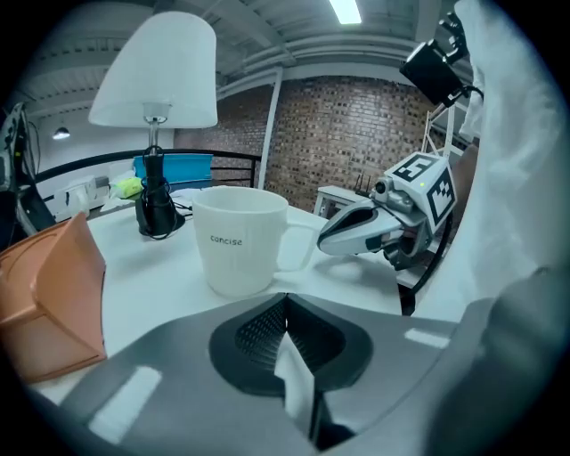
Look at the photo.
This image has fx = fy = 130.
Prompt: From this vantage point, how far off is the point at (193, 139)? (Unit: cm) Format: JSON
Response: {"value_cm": 327.8}

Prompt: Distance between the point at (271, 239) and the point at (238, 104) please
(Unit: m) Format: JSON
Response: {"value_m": 3.495}

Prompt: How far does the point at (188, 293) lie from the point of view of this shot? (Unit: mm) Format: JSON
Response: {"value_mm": 119}

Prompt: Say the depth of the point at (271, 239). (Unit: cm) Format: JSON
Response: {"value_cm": 12.3}

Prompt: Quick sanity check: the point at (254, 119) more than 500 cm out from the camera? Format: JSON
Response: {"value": false}

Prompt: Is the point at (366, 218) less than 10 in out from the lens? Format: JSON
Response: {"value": true}

